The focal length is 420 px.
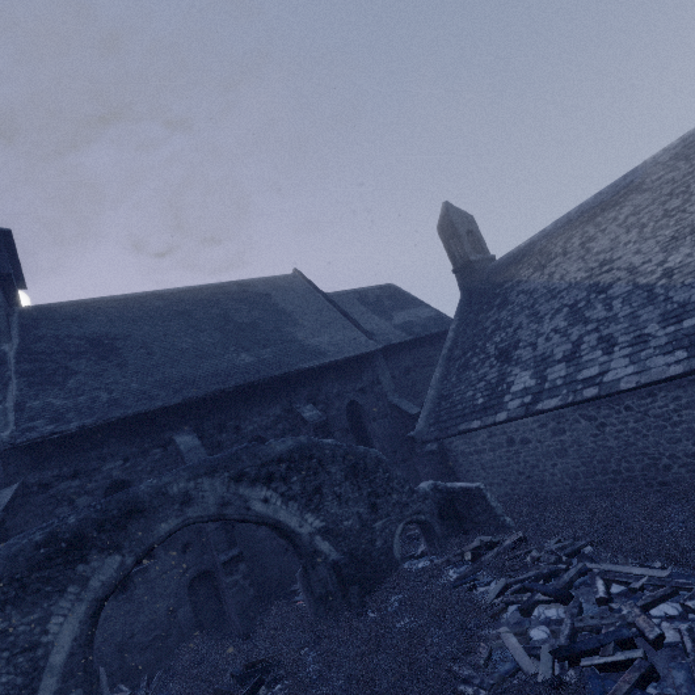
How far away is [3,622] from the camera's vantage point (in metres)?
7.96

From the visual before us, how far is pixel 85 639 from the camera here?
8310 millimetres

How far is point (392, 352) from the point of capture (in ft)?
65.5

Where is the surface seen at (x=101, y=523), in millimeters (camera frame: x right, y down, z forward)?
(-5054, 3647, 8948)

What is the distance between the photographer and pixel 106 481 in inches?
503

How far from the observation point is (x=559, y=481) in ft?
39.2

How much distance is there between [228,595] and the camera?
12.2m

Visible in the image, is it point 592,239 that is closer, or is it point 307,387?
point 592,239

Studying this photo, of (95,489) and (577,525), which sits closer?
(577,525)

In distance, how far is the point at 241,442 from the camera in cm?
1495

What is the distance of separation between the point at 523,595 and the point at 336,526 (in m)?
4.67

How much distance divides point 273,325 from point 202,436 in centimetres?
623

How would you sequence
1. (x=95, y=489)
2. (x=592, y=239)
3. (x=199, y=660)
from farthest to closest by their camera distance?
(x=592, y=239)
(x=95, y=489)
(x=199, y=660)

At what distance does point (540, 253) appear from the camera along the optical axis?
16444mm

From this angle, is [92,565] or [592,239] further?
[592,239]

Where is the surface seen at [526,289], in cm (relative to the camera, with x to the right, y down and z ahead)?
(694, -225, 1586)

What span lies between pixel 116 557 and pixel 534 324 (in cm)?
1345

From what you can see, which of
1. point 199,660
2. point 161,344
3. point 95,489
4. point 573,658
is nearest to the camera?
point 573,658

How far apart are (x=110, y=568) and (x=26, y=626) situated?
1479 millimetres

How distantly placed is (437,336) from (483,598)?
49.1 ft

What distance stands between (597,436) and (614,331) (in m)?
2.86

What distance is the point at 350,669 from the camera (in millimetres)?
7372

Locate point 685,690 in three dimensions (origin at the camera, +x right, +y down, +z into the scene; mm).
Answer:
(3898, 3953, 4638)
